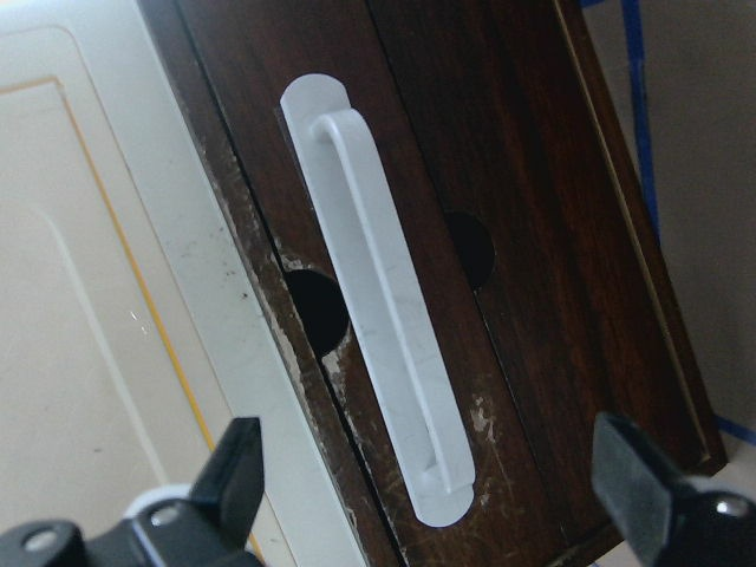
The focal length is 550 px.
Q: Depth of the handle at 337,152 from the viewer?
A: The handle at 337,152 sits about 228 mm away.
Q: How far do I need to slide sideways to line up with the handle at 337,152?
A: For the handle at 337,152: 34 mm to the left.
